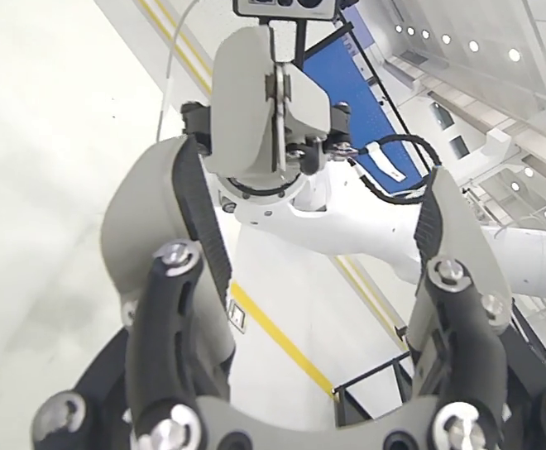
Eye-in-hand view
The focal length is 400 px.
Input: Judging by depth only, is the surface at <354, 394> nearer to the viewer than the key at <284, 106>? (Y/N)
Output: N
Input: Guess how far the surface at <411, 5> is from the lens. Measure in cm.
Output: approximately 703.2 centimeters
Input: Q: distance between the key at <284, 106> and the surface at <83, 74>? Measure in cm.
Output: approximately 44.4 centimeters
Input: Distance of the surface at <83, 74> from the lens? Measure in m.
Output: approximately 0.491 meters
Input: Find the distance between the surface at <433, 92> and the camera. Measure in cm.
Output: approximately 672.4 centimeters
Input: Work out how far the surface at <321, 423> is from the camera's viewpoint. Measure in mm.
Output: approximately 2143 millimeters
